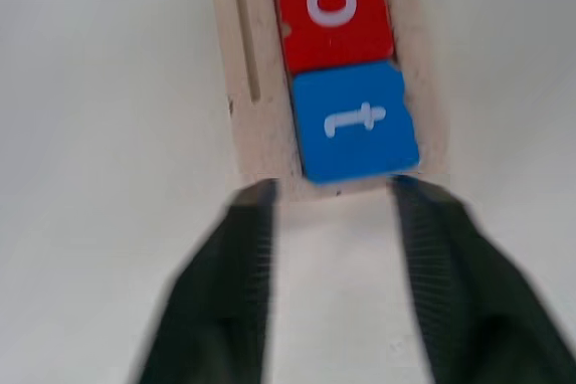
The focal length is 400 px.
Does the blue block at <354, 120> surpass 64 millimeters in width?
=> no
